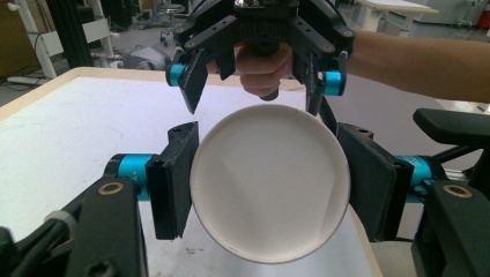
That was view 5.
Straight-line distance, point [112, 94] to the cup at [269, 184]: 49 cm.
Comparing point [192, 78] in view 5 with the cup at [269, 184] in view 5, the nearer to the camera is the cup at [269, 184] in view 5.
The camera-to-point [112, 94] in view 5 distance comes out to 49 cm.
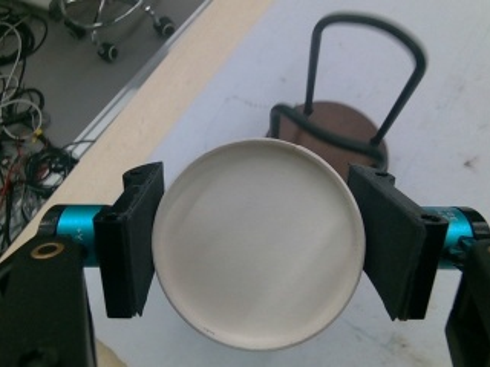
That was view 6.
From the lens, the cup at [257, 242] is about 9 cm away.
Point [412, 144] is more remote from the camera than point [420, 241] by 23 cm.
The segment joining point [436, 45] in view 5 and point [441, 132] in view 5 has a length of 14 cm.
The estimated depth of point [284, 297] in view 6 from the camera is 9 cm.
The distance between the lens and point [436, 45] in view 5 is 31 cm.
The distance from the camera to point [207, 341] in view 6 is 26 cm.
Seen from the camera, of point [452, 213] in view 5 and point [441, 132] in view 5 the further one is point [441, 132] in view 5.
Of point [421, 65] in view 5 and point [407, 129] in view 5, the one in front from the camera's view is point [421, 65] in view 5.
